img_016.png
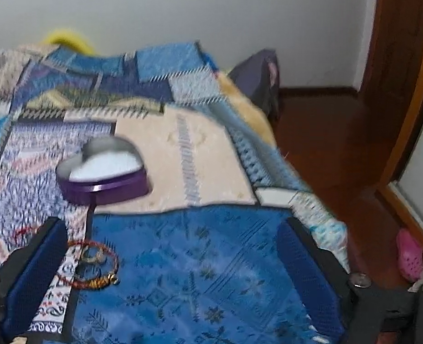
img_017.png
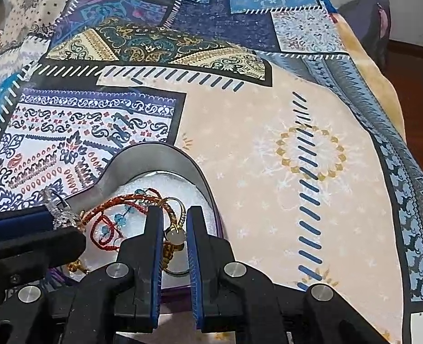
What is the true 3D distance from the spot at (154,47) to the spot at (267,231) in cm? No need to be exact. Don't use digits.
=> Twenty-one centimetres.
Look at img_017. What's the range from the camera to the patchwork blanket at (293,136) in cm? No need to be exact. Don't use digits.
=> Twenty-one centimetres.
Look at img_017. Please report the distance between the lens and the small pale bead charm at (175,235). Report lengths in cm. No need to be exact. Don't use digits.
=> Fourteen centimetres.
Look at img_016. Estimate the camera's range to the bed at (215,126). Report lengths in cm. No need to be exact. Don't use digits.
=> Forty-two centimetres.
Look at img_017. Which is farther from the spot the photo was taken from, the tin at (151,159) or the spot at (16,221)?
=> The tin at (151,159).
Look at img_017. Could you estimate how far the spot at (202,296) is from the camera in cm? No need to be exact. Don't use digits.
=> Eight centimetres.
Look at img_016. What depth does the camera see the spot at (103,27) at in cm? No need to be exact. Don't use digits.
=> One hundred twenty-nine centimetres.
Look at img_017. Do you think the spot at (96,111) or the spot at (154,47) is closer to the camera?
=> The spot at (96,111).
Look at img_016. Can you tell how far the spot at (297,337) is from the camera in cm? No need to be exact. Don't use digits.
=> Seventeen centimetres.
